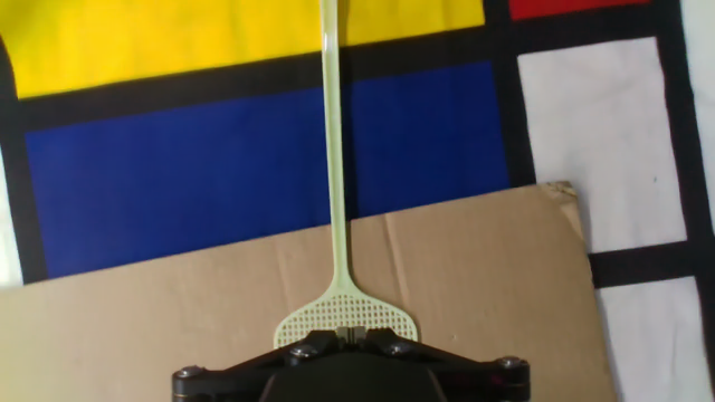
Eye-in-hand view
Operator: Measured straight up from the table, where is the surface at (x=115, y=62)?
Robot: ~0.0 centimetres
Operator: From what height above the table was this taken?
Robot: ~38.1 centimetres
